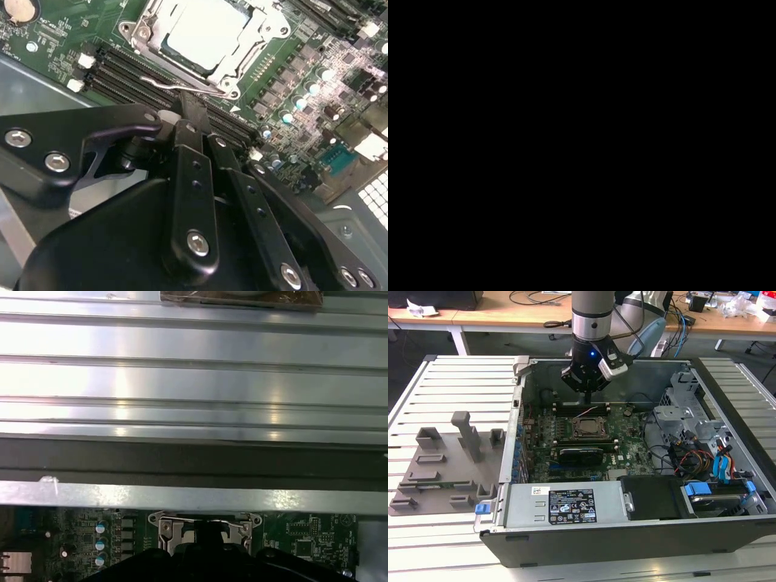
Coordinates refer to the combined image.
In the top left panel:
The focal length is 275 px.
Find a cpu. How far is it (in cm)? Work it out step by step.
Pixel: (208, 21)
Opposite edges: (190, 60), (226, 1)
Span in pixels = sqrt((226 - 190)**2 + (60 - 1)**2) = 69 px
Physical span ~ 4.4 cm
Depth = focal length * physical span / span in pixels = 275 * 4.4 / 69 = 17.5 cm
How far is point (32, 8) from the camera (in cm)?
18.1
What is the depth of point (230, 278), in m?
0.065
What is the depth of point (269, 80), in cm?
20.9
